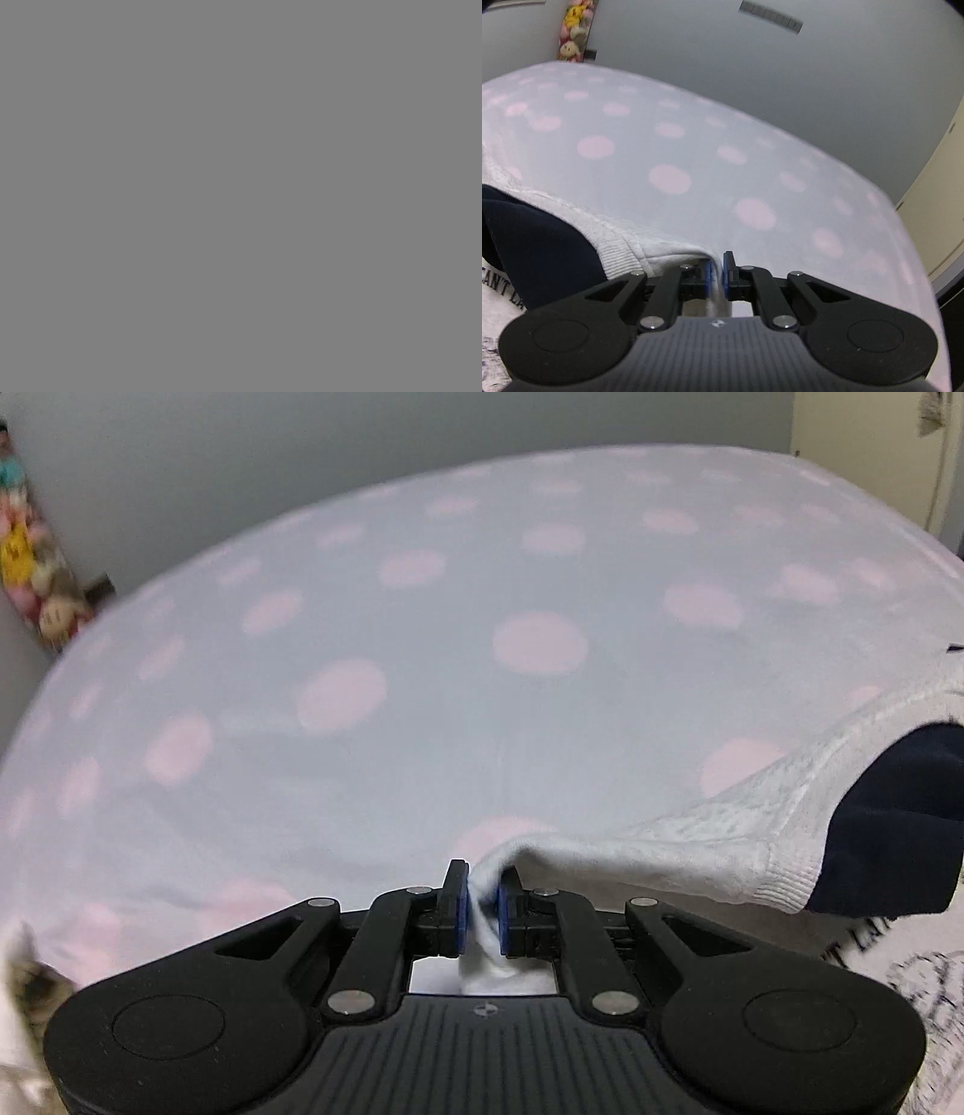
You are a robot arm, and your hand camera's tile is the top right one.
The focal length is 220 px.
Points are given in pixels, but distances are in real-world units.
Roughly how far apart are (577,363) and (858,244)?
18.06 inches

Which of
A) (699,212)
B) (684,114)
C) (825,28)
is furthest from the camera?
(825,28)

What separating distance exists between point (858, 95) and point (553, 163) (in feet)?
5.940

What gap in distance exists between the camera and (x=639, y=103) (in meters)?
0.503

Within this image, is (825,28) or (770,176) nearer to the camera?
(770,176)

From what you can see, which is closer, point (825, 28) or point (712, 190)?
point (712, 190)

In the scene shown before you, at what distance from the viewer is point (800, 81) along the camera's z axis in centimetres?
134.3

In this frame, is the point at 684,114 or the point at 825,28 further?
the point at 825,28

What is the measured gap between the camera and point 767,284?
81mm

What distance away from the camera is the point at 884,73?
1.134m

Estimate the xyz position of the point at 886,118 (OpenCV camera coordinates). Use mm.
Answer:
(1340, -662, 1323)

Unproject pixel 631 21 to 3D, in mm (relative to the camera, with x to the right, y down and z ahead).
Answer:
(-688, -1431, 1233)

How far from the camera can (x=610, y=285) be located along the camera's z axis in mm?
77

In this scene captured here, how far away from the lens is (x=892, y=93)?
3.914 feet

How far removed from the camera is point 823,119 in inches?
57.14

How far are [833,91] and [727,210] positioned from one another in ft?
5.048

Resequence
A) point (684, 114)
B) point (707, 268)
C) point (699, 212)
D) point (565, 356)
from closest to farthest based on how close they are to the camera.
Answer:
point (565, 356)
point (707, 268)
point (699, 212)
point (684, 114)

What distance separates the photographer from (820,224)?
1.218 feet

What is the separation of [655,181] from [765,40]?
58.45 inches

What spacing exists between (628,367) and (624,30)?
2.033 metres

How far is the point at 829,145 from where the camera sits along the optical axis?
1.542m

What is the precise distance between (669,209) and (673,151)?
0.146 meters

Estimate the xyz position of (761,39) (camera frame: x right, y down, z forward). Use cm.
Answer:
(29.5, -112.2, 122.9)
